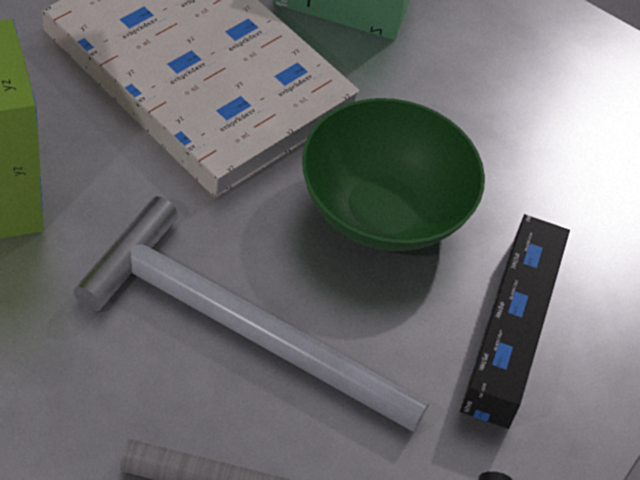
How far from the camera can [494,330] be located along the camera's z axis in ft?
3.66

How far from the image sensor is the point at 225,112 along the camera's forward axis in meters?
1.23

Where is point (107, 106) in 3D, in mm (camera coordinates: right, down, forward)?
(-188, -118, 1254)

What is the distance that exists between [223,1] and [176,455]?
0.47 metres

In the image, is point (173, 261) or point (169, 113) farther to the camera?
point (169, 113)

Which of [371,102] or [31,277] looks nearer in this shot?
[31,277]

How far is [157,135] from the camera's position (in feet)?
4.04

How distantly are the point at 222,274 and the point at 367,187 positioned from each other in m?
0.16

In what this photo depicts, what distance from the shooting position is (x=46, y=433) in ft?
3.48

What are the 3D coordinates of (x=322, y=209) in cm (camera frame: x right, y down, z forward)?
(0.2, -2.5, 114.8)

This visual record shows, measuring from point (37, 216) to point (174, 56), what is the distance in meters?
0.21

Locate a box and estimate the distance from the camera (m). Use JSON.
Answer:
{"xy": [515, 322], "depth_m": 1.124}

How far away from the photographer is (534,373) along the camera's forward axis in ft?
3.75

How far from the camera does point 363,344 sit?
114.0 cm

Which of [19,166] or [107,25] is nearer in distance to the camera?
[19,166]

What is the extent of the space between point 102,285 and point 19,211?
0.09 meters

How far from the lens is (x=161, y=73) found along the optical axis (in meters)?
1.25

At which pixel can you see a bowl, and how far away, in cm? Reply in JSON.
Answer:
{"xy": [392, 173], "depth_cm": 124.3}

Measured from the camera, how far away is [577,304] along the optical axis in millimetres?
1190
